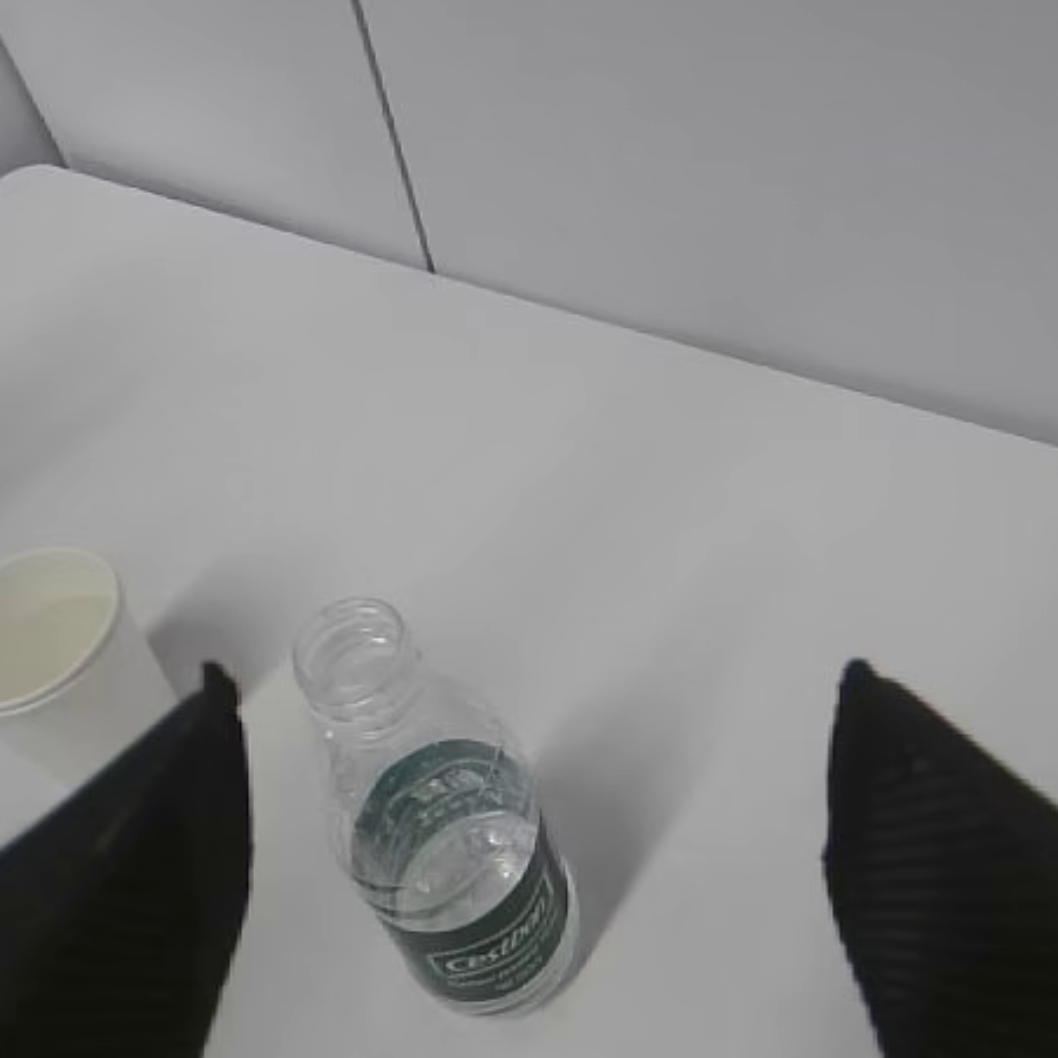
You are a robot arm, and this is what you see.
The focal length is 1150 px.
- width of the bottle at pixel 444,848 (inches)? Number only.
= 2.2
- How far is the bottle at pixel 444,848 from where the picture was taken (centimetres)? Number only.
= 30.9
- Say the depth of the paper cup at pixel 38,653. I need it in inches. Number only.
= 17.4
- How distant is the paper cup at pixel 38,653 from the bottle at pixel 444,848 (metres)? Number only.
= 0.216
